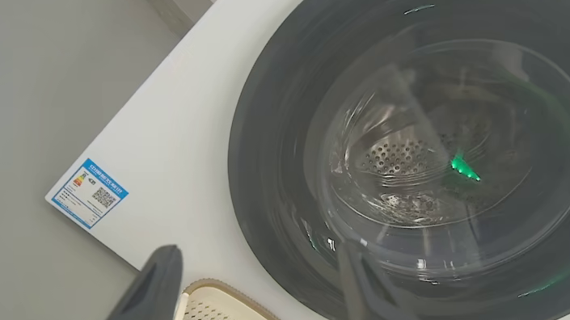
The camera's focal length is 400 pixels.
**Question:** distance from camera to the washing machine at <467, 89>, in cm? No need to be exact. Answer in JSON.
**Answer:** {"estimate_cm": 42}

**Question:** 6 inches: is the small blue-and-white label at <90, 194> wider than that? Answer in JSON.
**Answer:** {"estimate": false}

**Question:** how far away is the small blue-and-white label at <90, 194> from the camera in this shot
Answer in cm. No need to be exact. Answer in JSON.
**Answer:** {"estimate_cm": 53}

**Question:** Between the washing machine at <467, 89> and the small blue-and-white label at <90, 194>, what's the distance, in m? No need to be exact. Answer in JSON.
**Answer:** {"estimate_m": 0.47}

